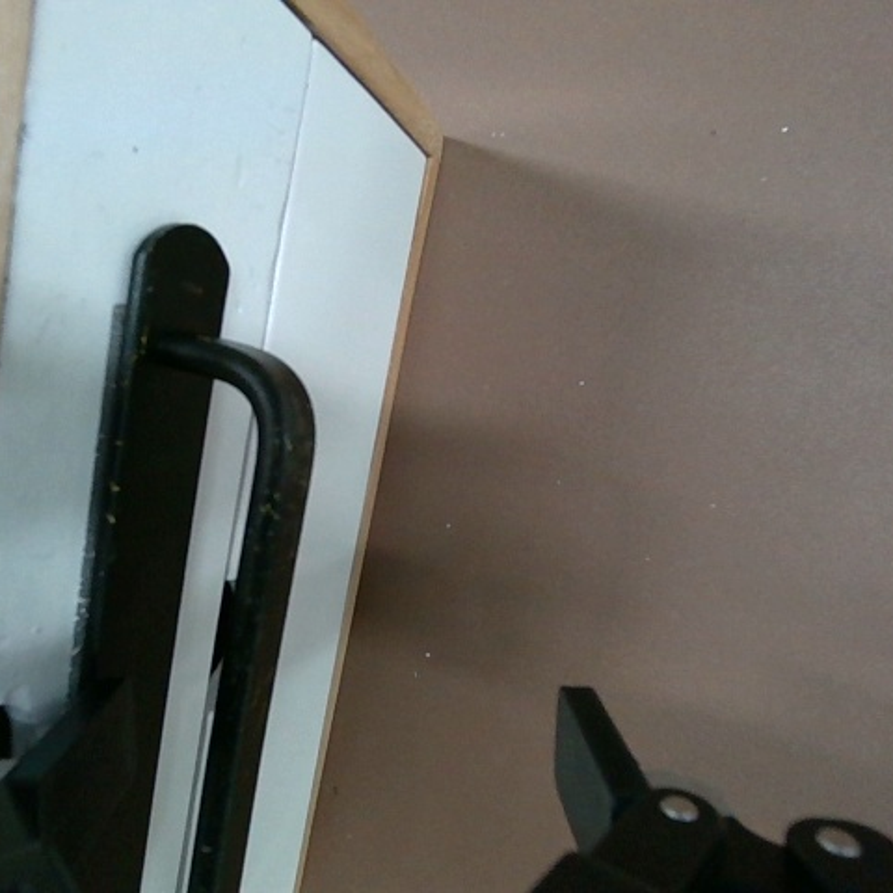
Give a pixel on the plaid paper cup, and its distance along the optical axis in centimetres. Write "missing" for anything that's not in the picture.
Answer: missing
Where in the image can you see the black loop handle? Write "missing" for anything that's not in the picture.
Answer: x=272, y=540
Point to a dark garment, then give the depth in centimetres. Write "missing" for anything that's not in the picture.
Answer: missing
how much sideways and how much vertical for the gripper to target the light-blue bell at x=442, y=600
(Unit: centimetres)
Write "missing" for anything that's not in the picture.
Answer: missing
